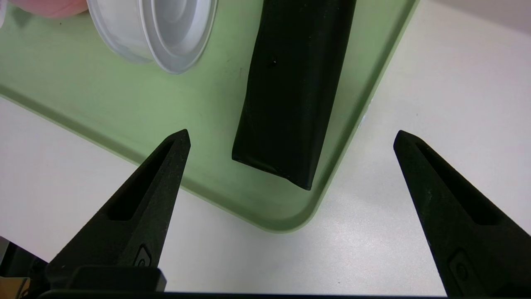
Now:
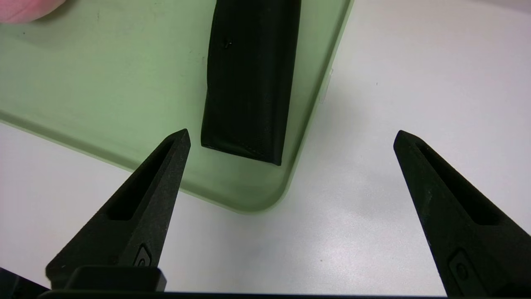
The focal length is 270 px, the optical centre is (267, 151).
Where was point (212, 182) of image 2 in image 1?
[239, 196]
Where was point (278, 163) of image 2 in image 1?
[308, 188]
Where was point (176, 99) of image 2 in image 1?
[209, 108]
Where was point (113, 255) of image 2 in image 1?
on the gripper
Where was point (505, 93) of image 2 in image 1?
out of view
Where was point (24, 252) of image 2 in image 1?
[49, 241]
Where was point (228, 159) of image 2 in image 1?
[257, 174]
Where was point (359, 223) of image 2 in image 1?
[382, 252]
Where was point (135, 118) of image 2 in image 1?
[166, 123]
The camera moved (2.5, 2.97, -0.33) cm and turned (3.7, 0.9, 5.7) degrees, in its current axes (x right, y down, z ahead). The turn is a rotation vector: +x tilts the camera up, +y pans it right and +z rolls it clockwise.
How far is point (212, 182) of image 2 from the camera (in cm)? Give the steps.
Same point in image 1: (239, 196)
Lens distortion: small
Corrected for the turn = (239, 196) rotated by (-3.7, -0.9, -5.7) degrees = (240, 217)
Parallax in y = 217 − 182 = 35 px
Pixels from centre = 217 − 151 = 66 px
Depth = (focal length × move down − pixels from centre × move ahead) / parallax = (270 × 2.97 − 66 × (-0.33)) / 35 = (801.9 − (-21.78)) / 35 = 823.68 / 35 = 23.5 cm
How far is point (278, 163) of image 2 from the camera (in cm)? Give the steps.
Same point in image 1: (308, 188)
Lens distortion: small
Corrected for the turn = (308, 188) rotated by (-3.7, -0.9, -5.7) degrees = (308, 202)
Parallax in y = 202 − 163 = 39 px
Pixels from centre = 202 − 151 = 51 px
Depth = (focal length × move down − pixels from centre × move ahead) / parallax = (270 × 2.97 − 51 × (-0.33)) / 39 = (801.9 − (-16.83)) / 39 = 818.73 / 39 = 21.0 cm
